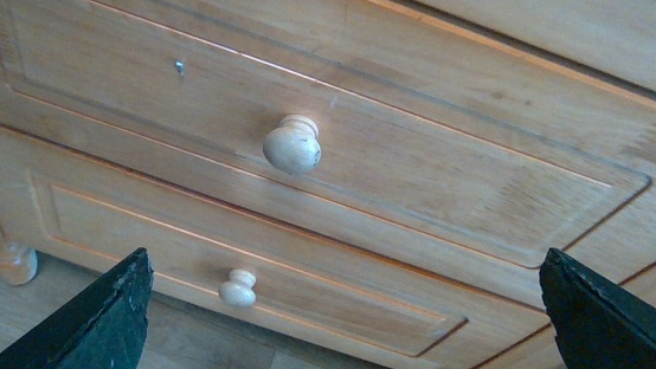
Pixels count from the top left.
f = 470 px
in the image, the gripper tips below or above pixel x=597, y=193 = below
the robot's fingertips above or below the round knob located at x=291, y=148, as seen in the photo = below
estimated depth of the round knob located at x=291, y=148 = 7.7 in
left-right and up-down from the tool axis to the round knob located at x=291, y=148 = left by 0.4 in; down by 1.0 in
